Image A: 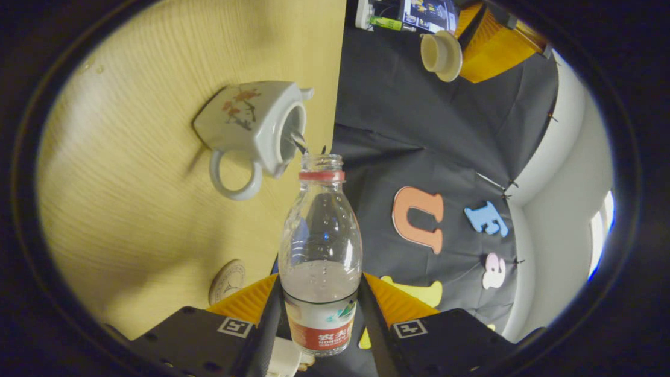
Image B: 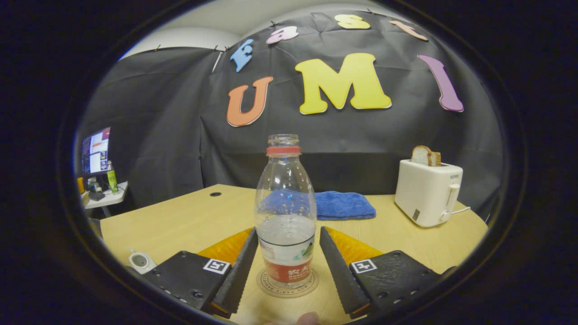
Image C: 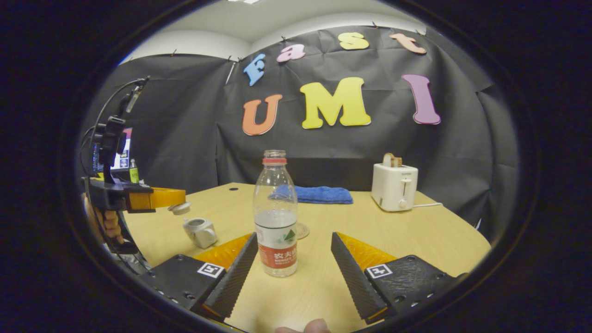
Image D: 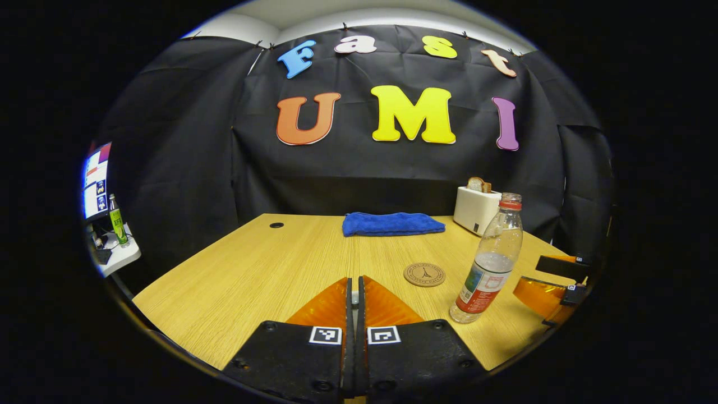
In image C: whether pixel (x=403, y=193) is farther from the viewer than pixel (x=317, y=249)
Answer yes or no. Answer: Yes
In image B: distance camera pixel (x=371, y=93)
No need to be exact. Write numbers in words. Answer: Sixteen inches
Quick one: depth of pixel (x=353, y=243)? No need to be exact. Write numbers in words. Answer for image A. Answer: Five inches
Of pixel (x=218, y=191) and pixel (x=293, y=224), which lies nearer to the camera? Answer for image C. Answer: Pixel (x=293, y=224)
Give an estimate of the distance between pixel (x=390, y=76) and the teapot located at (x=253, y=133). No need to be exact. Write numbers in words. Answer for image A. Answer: Forty inches
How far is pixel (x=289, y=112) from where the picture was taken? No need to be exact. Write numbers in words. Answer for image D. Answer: Twenty-eight inches
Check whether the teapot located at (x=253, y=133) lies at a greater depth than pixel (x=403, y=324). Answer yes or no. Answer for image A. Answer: Yes
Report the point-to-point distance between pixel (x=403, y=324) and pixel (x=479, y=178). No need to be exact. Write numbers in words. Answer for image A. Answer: Fifty-nine inches
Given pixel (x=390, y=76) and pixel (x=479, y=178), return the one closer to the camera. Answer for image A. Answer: Pixel (x=390, y=76)
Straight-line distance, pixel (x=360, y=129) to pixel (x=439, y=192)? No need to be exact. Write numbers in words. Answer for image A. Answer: Twenty-four inches
